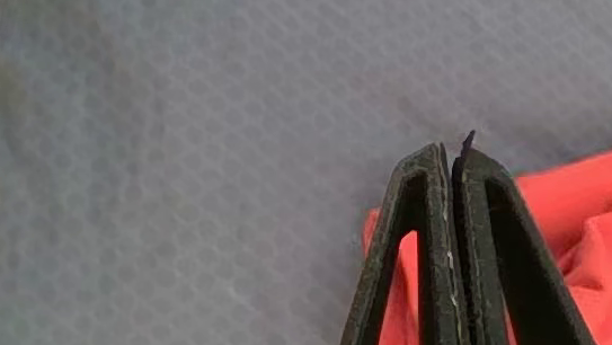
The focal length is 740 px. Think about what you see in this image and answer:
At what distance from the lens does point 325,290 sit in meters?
0.26

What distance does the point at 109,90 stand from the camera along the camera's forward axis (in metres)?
0.26

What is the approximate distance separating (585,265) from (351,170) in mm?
90

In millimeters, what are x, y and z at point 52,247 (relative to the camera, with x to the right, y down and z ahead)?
(-83, 25, 253)

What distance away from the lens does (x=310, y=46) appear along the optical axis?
0.916 ft

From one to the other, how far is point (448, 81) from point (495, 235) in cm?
18.6

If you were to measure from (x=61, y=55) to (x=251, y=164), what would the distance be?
0.08 meters

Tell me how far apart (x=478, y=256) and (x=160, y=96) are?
185mm

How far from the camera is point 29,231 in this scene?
0.26m

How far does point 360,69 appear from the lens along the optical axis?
0.28 metres

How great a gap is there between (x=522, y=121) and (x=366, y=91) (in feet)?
0.22

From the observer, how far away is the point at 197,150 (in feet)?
0.86

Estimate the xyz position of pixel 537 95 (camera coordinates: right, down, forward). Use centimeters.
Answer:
(9.5, -3.2, 29.5)

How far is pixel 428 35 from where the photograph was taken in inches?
11.44

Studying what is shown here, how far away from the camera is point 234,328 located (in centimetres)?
25.4

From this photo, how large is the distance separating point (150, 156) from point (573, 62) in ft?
0.58

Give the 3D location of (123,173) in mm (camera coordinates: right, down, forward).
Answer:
(-61, 1, 258)

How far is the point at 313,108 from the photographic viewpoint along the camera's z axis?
27.4cm
